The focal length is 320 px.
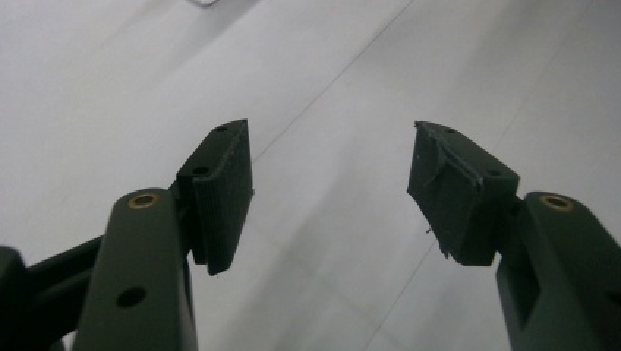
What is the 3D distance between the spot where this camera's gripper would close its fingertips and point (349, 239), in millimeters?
50

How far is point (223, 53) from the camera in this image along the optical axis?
0.663ft

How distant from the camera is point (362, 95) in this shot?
17.9cm

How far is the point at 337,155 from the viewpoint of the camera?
0.535ft

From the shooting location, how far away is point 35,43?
8.75 inches

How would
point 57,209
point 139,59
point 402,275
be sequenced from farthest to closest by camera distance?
point 139,59, point 57,209, point 402,275

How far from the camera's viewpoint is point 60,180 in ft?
0.555

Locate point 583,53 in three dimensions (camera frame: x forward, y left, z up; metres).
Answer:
(0.179, -0.154, 0.069)

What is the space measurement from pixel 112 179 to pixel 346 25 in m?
0.166

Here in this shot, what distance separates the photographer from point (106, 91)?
196 mm

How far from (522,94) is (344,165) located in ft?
0.343

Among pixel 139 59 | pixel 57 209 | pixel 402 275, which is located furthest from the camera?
pixel 139 59

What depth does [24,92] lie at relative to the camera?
201mm

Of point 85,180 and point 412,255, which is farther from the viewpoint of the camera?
point 85,180

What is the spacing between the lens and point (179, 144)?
0.571 ft

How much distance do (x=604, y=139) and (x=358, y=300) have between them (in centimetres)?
14.3

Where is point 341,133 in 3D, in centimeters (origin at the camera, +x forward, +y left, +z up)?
(16.9, -1.7, 2.2)

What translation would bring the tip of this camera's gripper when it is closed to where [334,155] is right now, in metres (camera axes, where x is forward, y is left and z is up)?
(0.055, -0.008, 0.006)

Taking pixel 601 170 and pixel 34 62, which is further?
pixel 34 62

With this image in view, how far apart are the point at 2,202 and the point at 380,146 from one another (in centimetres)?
19.9

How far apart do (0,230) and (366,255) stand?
181 mm

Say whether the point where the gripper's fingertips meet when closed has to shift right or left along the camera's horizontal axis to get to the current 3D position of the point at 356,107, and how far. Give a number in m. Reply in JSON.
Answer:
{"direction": "right", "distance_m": 0.021}

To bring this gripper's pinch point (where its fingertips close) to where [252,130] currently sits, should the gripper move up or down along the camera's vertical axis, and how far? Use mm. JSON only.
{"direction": "up", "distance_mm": 20}

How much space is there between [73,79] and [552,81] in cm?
28.6

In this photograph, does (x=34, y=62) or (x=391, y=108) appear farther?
(x=34, y=62)

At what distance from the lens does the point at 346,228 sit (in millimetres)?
145

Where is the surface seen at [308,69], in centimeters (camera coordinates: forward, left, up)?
(19.1, 0.1, 6.4)
